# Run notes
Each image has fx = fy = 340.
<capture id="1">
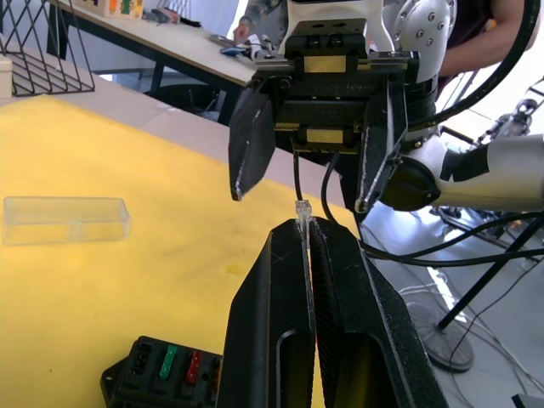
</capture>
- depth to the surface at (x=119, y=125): 49.4 cm
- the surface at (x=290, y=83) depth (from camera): 16.6 cm
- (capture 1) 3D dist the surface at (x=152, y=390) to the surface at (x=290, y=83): 18.1 cm
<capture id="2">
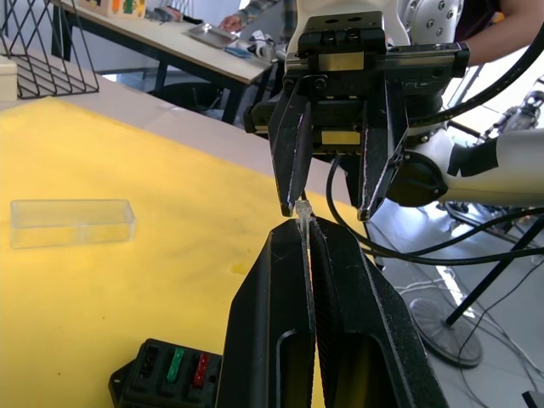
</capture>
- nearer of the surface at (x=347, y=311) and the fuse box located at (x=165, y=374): the surface at (x=347, y=311)
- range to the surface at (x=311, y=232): 8.9 cm
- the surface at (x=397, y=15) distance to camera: 15.5 cm
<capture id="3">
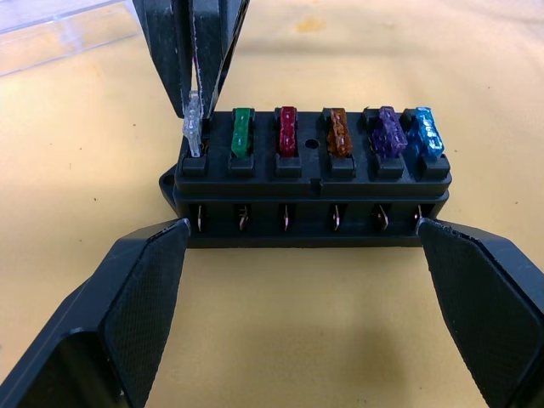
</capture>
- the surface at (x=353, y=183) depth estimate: 10.9 cm
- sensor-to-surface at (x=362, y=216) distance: 12.0 cm
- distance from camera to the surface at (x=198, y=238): 11.9 cm
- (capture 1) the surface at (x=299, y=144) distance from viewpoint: 18.7 cm
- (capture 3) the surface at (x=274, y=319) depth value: 10.7 cm
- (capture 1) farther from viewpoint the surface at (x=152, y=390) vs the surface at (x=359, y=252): the surface at (x=152, y=390)
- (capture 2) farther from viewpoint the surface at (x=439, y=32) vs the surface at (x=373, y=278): the surface at (x=439, y=32)
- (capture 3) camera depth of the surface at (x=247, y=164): 10.7 cm
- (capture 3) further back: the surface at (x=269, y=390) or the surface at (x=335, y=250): the surface at (x=335, y=250)
